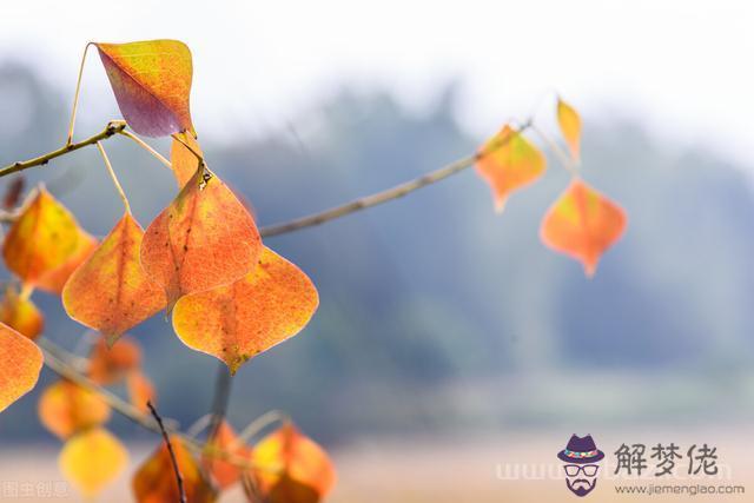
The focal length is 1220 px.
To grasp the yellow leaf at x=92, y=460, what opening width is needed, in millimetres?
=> 40 millimetres
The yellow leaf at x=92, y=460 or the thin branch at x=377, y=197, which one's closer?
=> The thin branch
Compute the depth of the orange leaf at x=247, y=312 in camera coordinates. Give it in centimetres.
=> 41.4 centimetres
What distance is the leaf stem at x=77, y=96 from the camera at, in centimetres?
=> 42.6 centimetres
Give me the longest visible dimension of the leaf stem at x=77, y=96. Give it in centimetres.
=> 3.7 centimetres
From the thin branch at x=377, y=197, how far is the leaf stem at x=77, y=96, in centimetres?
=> 18.1 centimetres
